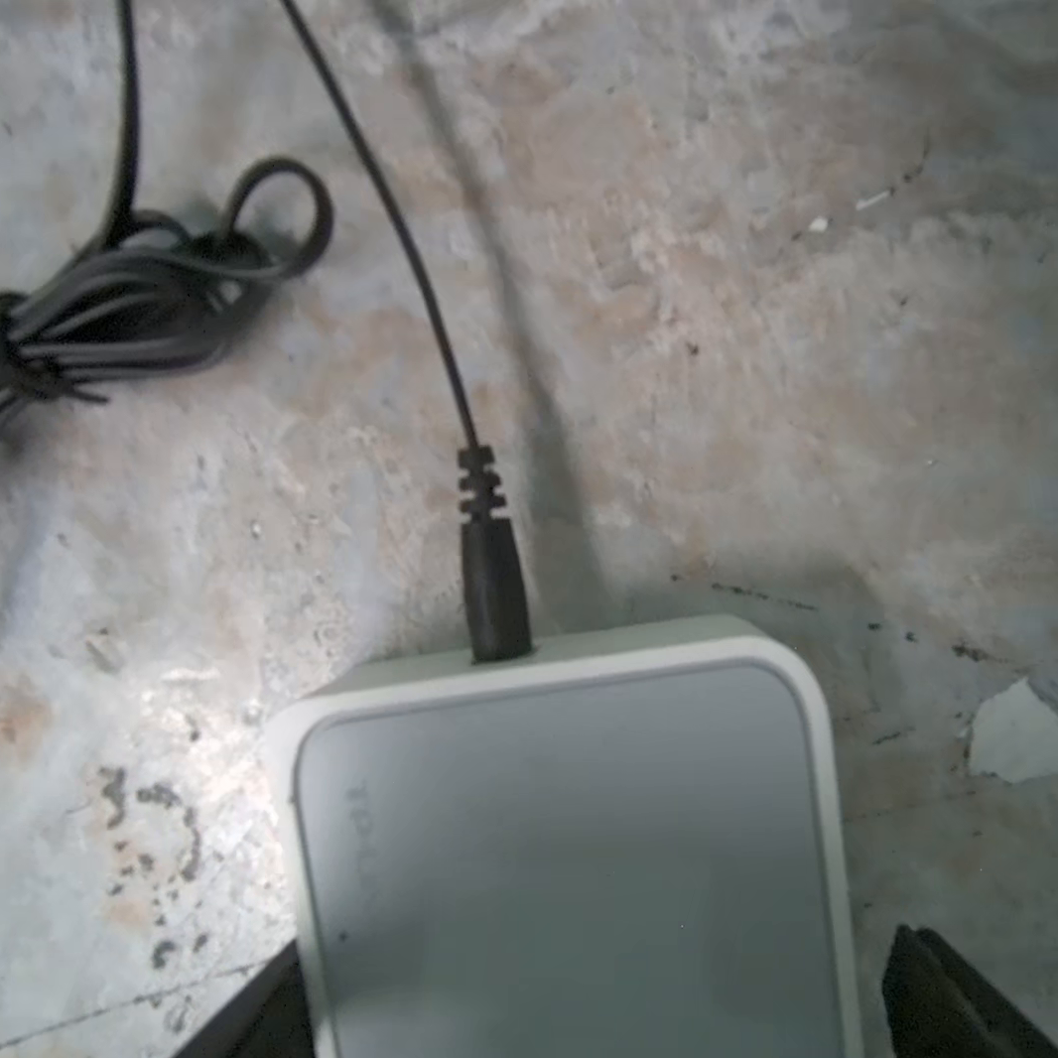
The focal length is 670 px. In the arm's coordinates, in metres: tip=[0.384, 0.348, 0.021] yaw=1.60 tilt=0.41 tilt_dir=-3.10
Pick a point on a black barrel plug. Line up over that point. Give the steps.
Black barrel plug: at (494, 589)
Going straight down, the gripper lands at: (603, 968)
Gap right in the image ≈ -0.015 m
Gap up in the image ≈ 0.050 m
Image right, in the arm's axes = (cos(yaw), sin(yaw)) = (cos(1.60), sin(1.60)) = (-0.029, 1.000)
Image up, in the arm's axes = (-sin(yaw), cos(yaw)) = (-1.000, -0.029)
Move = gap right × image right + gap up × image up = -0.015 × (-0.029, 1.000) + 0.050 × (-1.000, -0.029) = (-0.050, -0.016) m
Target = tip + move = (0.384, 0.348) + (-0.050, -0.016) = (0.334, 0.332) m
Length of the move = √((-0.050)² + (-0.016)²) = 0.052 m
Lined up before moving (within 0.02 m)? 0.052 ≥ 0.02, so no
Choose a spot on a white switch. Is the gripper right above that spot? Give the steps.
White switch: at (536, 805)
Going straight down, the gripper lands at: (603, 968)
Gap right in the image ≈ -0.007 m
Gap up in the image ≈ 0.026 m
Image right, in the arm's axes = (cos(yaw), sin(yaw)) = (cos(1.60), sin(1.60)) = (-0.029, 1.000)
Image up, in the arm's axes = (-sin(yaw), cos(yaw)) = (-1.000, -0.029)
Move = gap right × image right + gap up × image up = -0.007 × (-0.029, 1.000) + 0.026 × (-1.000, -0.029) = (-0.026, -0.008) m
Target = tip + move = (0.384, 0.348) + (-0.026, -0.008) = (0.358, 0.340) m
Length of the move = √((-0.026)² + (-0.008)²) = 0.027 m
Lined up (within 0.02 m)? 0.027 ≥ 0.02, so no
